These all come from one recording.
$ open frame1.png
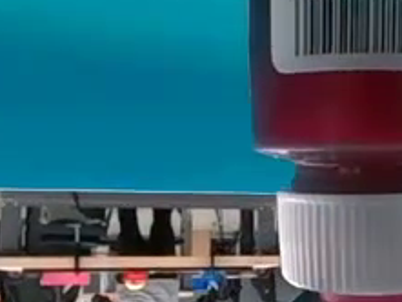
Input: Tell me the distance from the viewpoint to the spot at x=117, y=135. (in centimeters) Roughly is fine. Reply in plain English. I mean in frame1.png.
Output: About 20 cm from the camera.
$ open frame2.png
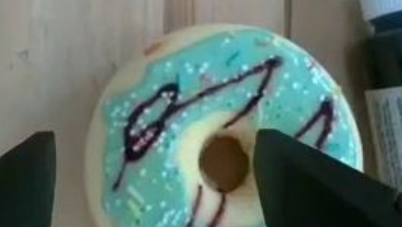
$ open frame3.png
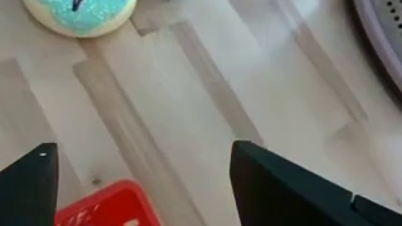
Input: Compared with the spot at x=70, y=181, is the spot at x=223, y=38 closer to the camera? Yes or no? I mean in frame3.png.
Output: No.
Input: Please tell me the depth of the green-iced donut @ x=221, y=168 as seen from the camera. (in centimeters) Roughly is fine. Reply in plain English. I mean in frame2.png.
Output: Approximately 15 cm.
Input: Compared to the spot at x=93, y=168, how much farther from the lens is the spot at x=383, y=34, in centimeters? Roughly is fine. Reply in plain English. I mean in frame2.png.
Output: by 3 cm
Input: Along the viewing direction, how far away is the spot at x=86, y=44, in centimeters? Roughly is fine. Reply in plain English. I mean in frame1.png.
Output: About 21 cm.
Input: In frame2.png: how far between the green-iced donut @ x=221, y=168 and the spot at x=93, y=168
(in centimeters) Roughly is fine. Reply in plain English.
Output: Estimated: 4 cm.
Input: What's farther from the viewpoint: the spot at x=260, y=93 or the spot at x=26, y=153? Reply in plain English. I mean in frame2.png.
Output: That would be the spot at x=260, y=93.
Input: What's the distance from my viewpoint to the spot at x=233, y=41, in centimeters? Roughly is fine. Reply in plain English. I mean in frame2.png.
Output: 14 cm from the camera.
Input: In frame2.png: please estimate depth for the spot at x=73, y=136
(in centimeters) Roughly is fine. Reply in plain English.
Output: About 15 cm.
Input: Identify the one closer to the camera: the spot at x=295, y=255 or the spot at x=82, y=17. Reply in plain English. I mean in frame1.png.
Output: The spot at x=295, y=255 is nearer.
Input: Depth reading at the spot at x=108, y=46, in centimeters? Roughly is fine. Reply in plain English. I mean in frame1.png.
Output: Maybe 21 cm.
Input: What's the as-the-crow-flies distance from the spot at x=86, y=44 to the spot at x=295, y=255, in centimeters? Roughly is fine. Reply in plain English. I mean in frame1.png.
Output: Roughly 14 cm in a straight line.
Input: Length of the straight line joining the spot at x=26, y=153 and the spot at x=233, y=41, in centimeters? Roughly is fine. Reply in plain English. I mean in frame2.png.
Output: Just about 7 cm.
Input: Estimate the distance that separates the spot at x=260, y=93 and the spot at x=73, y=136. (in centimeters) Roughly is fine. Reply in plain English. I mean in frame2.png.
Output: Best guess: 6 cm.
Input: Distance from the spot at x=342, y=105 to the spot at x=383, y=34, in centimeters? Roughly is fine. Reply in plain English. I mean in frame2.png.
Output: Somewhere around 3 cm.
